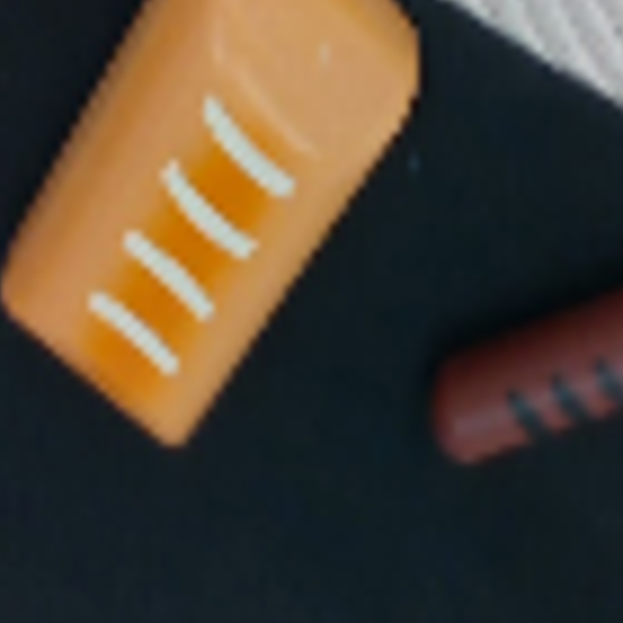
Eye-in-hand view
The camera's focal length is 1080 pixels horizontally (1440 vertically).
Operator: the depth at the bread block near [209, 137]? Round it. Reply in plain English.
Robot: Around 8 inches.
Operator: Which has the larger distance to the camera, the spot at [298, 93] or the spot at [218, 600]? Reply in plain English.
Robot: It's the spot at [218, 600].
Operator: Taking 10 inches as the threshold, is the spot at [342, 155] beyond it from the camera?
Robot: no
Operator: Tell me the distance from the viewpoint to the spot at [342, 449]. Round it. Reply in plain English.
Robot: The spot at [342, 449] sits about 11 inches away.
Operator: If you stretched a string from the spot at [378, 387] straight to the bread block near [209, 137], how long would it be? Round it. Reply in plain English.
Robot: That's roughly 3 inches.
